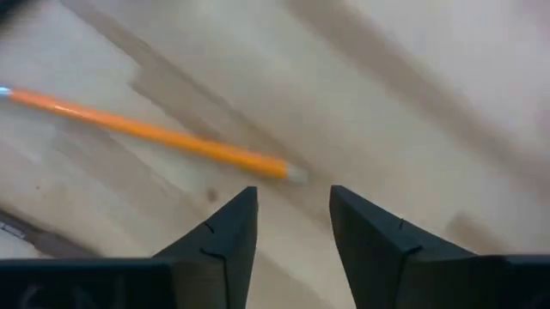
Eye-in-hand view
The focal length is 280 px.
### In the left-right direction, how far is the orange pencil seen at (147, 133) from the fingers in inches?
3.1 to the left

### Quick check: fingertips to the orange pencil seen at (147, 133), along the approach axis, how far in inches? Just the number.
1.9

